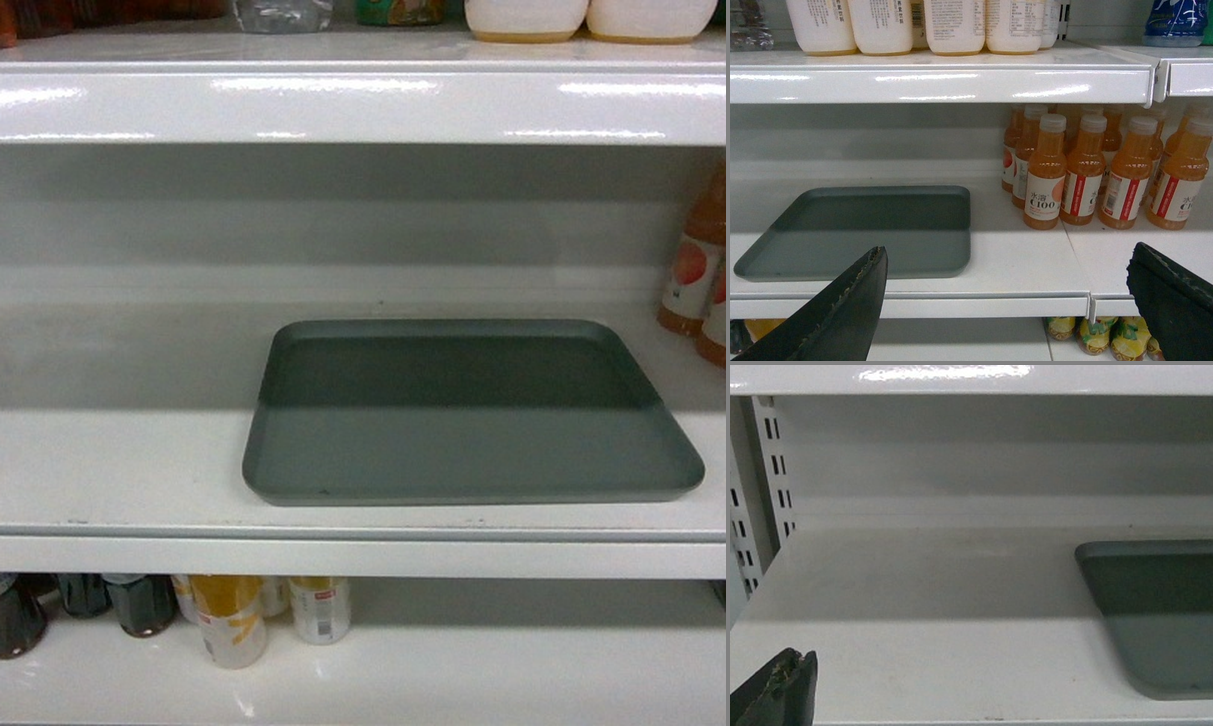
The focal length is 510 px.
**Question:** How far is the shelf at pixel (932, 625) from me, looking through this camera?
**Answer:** Looks like 50.8 centimeters.

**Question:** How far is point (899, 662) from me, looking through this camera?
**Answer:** Looks like 45.9 centimeters.

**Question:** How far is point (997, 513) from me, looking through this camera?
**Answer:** Looks like 68.3 centimeters.

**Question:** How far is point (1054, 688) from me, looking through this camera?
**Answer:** Looks like 43.0 centimeters.

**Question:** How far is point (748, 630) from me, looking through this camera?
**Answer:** Looks like 50.1 centimeters.

